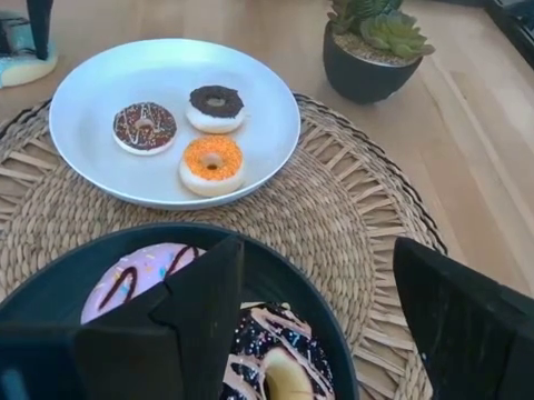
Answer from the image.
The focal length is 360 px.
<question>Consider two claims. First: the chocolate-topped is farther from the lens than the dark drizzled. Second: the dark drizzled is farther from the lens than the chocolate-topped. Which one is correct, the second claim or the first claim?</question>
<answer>the first claim</answer>
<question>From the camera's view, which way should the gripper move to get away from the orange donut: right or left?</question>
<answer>right</answer>
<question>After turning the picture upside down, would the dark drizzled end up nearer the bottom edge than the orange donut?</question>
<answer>no</answer>
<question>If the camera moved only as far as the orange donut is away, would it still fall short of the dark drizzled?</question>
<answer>no</answer>
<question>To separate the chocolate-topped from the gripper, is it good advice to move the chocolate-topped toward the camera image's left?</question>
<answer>yes</answer>
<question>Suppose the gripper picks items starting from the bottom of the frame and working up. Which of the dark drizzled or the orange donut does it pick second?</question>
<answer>the orange donut</answer>
